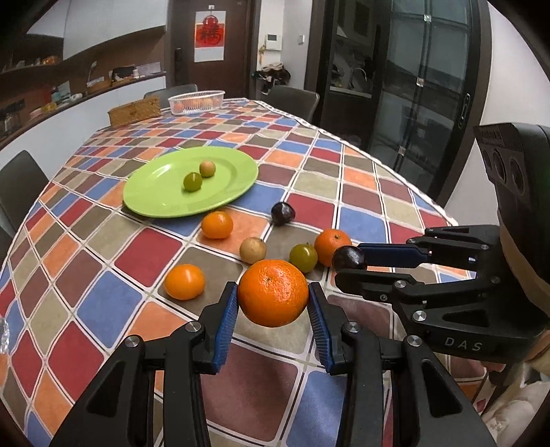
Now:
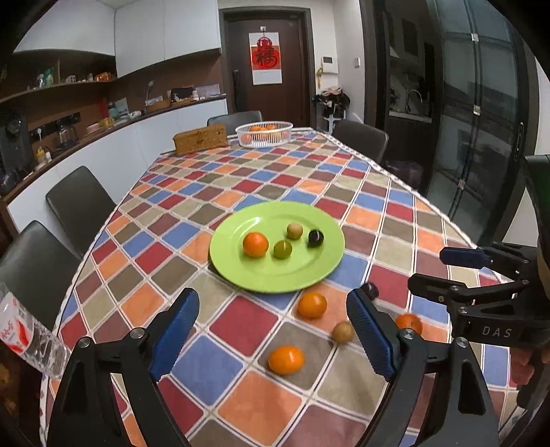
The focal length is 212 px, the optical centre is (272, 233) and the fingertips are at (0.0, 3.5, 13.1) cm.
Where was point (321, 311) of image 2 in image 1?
[228, 230]
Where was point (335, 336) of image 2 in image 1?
[243, 255]
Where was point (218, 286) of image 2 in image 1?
[128, 223]
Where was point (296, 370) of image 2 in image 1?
[197, 294]
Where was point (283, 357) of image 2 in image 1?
[180, 277]
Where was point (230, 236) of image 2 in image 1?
[143, 180]
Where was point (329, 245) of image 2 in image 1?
[240, 175]
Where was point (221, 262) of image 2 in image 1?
[131, 200]
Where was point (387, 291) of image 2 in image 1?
[306, 213]
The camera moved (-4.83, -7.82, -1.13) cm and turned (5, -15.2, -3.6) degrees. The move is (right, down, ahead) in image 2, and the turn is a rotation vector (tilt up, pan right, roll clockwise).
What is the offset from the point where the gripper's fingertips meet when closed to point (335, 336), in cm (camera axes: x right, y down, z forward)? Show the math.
In image 1: (243, 255)
Lens distortion: too large to triangulate
Estimated depth ≈ 21.1 cm
Right of the camera ≈ 7.1 cm
Down from the camera ≈ 11.5 cm
From the fingertips = (right, down, depth) − fingertips = (7.1, 11.5, 21.1) − (0.0, 3.5, 13.1) = (7.1, 8.0, 8.0) cm
Would closing now pinch that exact spot? no
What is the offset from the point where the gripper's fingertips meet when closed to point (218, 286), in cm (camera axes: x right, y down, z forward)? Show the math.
In image 1: (128, 223)
Lens distortion: too large to triangulate
Estimated depth ≈ 29.7 cm
Right of the camera ≈ -7.9 cm
Down from the camera ≈ 7.8 cm
From the fingertips = (right, down, depth) − fingertips = (-7.9, 7.8, 29.7) − (0.0, 3.5, 13.1) = (-7.9, 4.3, 16.6) cm
Would closing now pinch that exact spot? no
